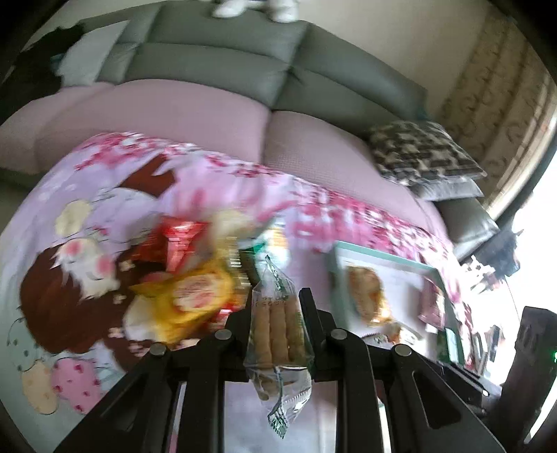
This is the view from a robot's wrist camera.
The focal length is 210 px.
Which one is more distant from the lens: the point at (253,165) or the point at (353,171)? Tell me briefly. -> That's the point at (353,171).
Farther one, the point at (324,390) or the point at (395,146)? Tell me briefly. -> I think the point at (395,146).
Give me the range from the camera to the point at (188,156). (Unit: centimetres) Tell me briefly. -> 33.7 cm.
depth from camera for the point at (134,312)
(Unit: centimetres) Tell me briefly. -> Roughly 17.0 cm from the viewpoint.
